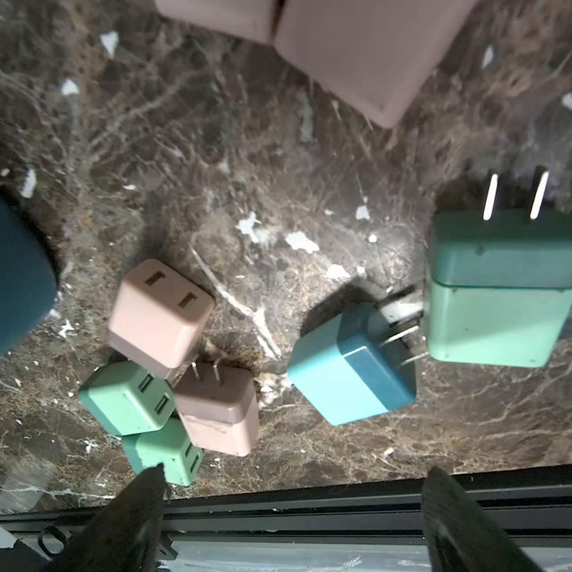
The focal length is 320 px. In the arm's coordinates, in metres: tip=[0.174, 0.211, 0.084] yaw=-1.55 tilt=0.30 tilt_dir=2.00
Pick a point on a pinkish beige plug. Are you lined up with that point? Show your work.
Pinkish beige plug: at (160, 312)
Where the gripper would land: (325, 355)
Error right in the picture ≈ -0.077 m
Error up in the picture ≈ 0.006 m
Picture right, in the arm's axes = (cos(yaw), sin(yaw)) = (cos(-1.55), sin(-1.55)) = (0.021, -1.000)
Picture up, in the arm's axes = (-sin(yaw), cos(yaw)) = (1.000, 0.021)
Move = error right × picture right + error up × picture up = -0.077 × (0.021, -1.000) + 0.006 × (1.000, 0.021) = (0.004, 0.077) m
New position = tip + move = (0.174, 0.211) + (0.004, 0.077) = (0.178, 0.288) m
Length of the move = √(0.004² + 0.077²) = 0.077 m
Lined up (within 0.02 m)? 0.077 ≥ 0.02, so no
